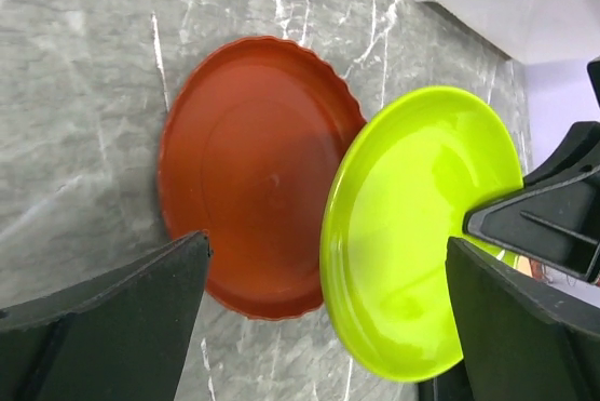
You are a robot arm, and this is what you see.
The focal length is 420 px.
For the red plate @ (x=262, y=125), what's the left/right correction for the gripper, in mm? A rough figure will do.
left 48 mm
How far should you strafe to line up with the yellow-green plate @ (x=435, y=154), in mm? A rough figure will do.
right 55 mm
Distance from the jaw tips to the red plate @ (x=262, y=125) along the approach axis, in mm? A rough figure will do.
125 mm
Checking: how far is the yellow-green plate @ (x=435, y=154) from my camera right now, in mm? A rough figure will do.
230 mm
